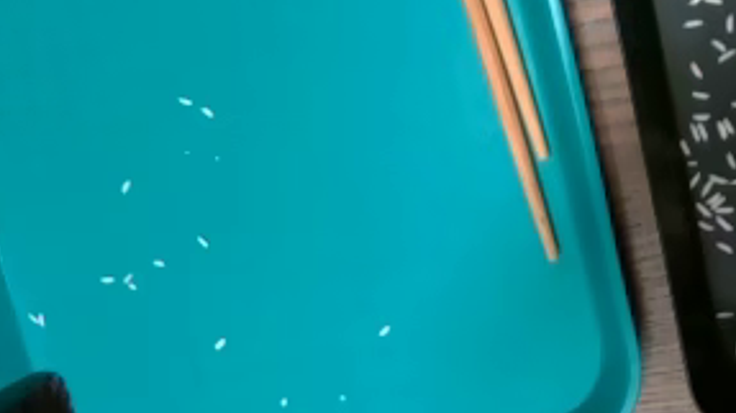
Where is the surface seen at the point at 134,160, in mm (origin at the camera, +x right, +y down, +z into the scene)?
(-99, -21, 374)

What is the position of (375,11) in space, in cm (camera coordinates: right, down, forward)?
(0.4, -7.5, 31.5)

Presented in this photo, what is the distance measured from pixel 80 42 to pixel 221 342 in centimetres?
14.3

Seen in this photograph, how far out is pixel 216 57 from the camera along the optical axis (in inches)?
13.62

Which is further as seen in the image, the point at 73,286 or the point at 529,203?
the point at 73,286

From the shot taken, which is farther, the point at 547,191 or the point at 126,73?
the point at 126,73

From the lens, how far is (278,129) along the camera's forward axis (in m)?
0.34

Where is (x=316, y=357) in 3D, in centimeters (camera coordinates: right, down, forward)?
(-2.0, 6.3, 36.4)

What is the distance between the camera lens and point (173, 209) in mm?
373

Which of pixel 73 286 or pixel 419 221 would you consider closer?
pixel 419 221

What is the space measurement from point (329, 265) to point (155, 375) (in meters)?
0.11

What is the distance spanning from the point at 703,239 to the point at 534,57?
90 millimetres

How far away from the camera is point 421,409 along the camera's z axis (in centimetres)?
35.1

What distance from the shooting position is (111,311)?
400 mm

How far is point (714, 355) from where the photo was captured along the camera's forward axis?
0.978 feet

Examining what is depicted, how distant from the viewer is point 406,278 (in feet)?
1.11

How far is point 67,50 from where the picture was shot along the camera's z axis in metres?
0.37

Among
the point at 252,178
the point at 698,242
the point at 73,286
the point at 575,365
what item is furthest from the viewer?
the point at 73,286

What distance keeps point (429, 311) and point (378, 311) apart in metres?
0.02

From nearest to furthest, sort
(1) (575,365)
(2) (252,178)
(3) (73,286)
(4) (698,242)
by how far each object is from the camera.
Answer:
1. (4) (698,242)
2. (1) (575,365)
3. (2) (252,178)
4. (3) (73,286)

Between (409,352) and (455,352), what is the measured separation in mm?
20

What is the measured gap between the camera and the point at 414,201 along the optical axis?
1.077 ft

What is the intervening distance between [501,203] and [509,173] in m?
0.01
